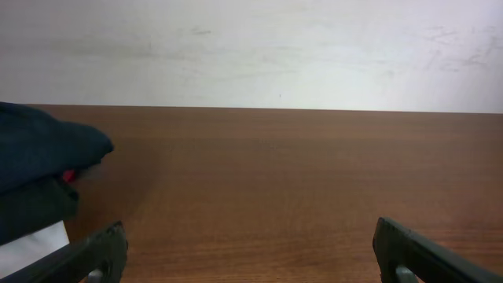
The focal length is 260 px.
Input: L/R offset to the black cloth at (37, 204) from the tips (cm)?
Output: 19.1 centimeters to the left
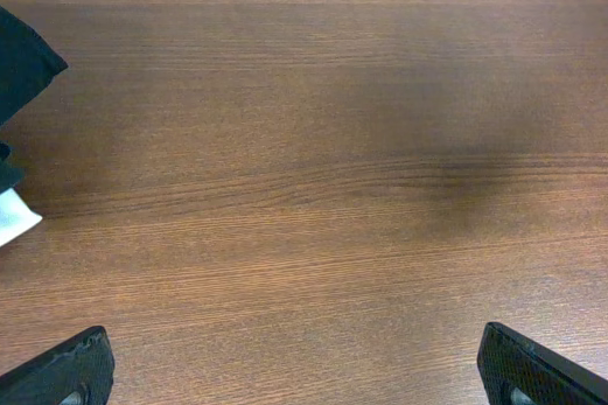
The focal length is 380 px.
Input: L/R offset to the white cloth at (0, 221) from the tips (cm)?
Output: 24.7 centimeters to the left
